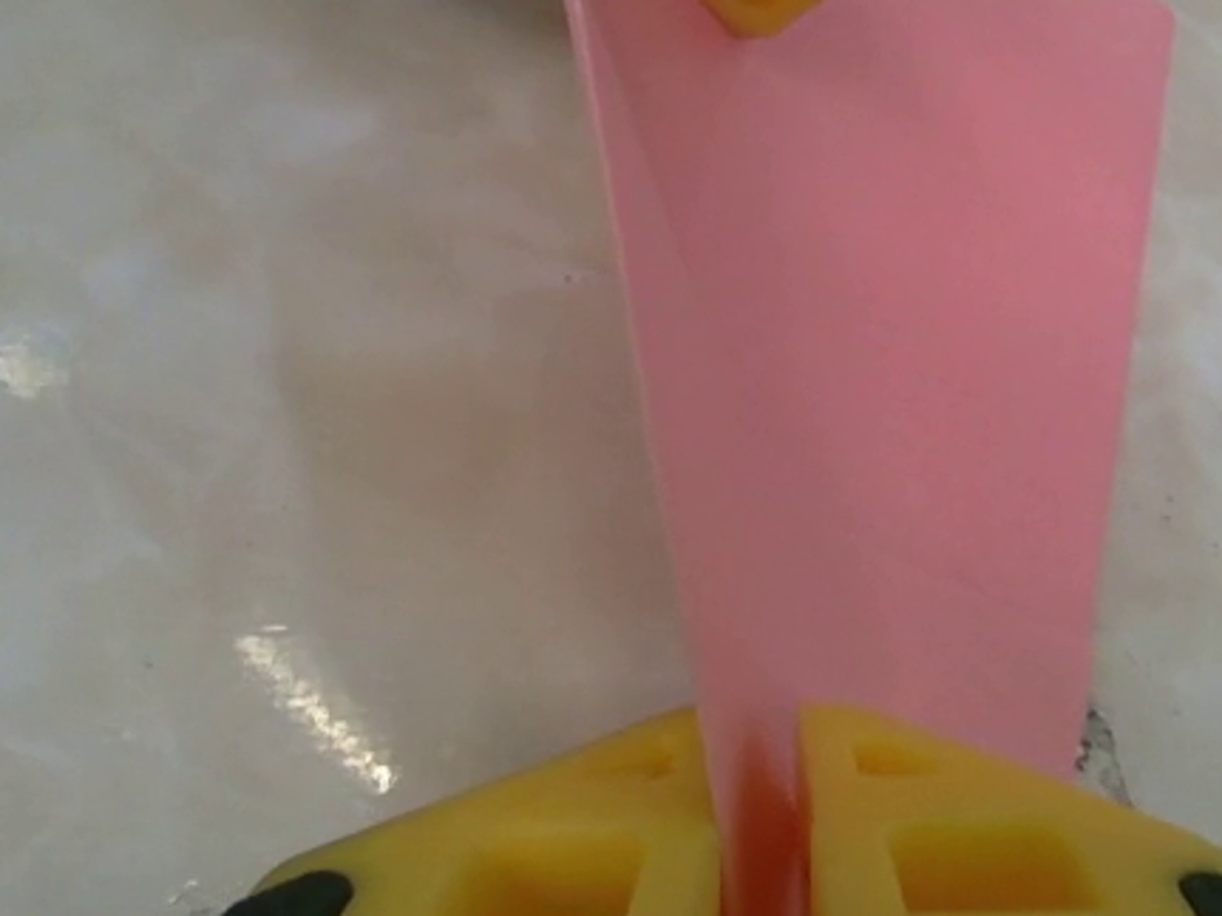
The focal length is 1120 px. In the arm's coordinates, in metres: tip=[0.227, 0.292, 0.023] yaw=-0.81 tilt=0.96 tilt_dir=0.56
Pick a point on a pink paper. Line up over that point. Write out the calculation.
Pink paper: at (883, 208)
Where the gripper would land: (725, 777)
Gap right in the picture ≈ 0.018 m
Gap up in the picture ≈ 0.067 m
Picture right, in the arm's axes = (cos(yaw), sin(yaw)) = (cos(-0.81), sin(-0.81)) = (0.689, -0.724)
Picture up, in the arm's axes = (-sin(yaw), cos(yaw)) = (0.724, 0.689)
Move = gap right · picture right + gap up · picture up = 0.018 · (0.689, -0.724) + 0.067 · (0.724, 0.689) = (0.061, 0.033) m
Target = tip + move = (0.227, 0.292) + (0.061, 0.033) = (0.288, 0.325) m
Distance to move = √(0.061² + 0.033²) = 0.069 m
Lined up before moving (within 0.02 m)? 0.069 ≥ 0.02, so no
